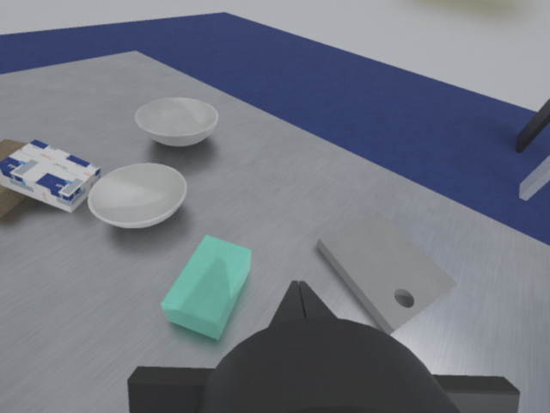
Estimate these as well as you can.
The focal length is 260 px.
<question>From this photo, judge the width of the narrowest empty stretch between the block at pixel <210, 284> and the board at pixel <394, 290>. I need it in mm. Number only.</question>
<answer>90</answer>
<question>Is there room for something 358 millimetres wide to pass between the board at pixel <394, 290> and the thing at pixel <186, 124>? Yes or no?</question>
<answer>no</answer>
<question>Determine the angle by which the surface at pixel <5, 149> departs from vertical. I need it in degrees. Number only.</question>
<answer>90</answer>
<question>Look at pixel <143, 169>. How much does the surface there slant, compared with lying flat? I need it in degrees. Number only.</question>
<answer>62</answer>
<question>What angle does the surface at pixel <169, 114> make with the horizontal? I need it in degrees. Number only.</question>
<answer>47</answer>
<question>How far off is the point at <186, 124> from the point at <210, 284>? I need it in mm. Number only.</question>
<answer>349</answer>
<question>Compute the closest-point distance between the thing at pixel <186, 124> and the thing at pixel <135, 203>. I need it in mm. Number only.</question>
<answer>58</answer>
